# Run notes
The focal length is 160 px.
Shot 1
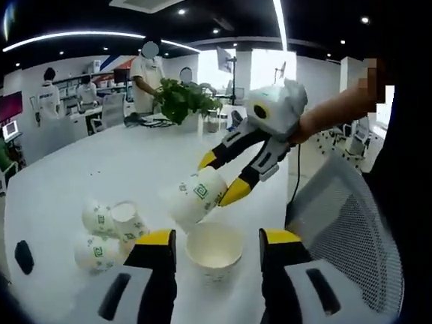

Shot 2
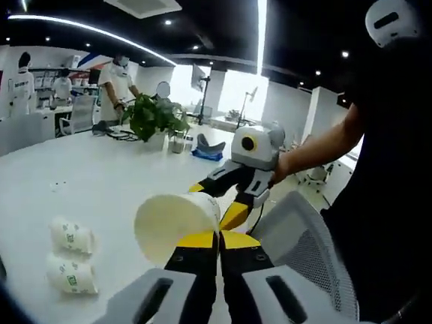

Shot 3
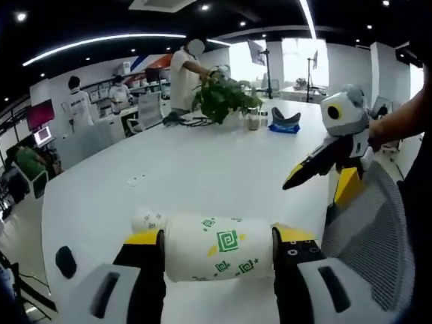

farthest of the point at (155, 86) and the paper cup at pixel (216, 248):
The point at (155, 86)
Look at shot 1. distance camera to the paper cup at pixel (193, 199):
0.2 m
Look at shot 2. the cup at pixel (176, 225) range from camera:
0.1 m
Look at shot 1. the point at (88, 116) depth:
2.0 m
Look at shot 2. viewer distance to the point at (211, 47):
4.0 m
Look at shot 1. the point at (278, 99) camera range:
0.2 m
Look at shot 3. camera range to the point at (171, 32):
3.5 m
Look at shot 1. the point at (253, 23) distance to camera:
3.2 m
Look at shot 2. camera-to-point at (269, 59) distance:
3.8 m
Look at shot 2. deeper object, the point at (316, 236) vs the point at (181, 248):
The point at (316, 236)
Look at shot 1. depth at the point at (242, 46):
4.5 m
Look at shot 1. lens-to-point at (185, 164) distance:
0.6 m
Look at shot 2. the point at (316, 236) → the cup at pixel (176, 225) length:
0.3 m
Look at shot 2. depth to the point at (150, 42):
3.7 m
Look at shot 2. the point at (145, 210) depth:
0.1 m
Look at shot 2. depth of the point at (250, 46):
3.5 m
